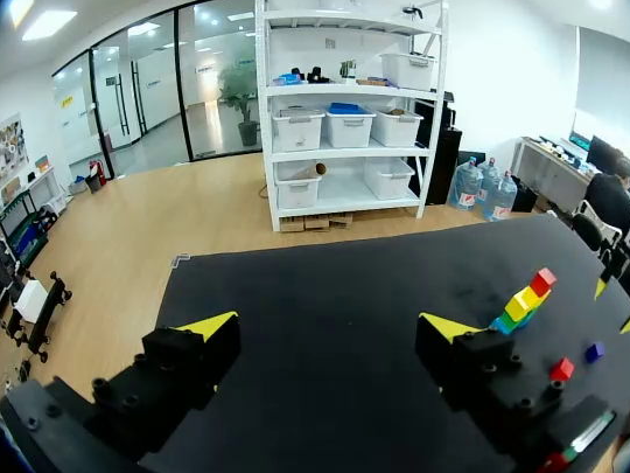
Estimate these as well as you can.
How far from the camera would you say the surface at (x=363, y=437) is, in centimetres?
21.3 centimetres
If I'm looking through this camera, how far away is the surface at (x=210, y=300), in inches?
14.9 inches
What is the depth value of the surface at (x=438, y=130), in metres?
1.425 metres
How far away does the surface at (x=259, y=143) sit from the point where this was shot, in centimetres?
290.9 centimetres
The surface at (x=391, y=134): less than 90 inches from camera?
yes
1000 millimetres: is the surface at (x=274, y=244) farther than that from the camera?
yes
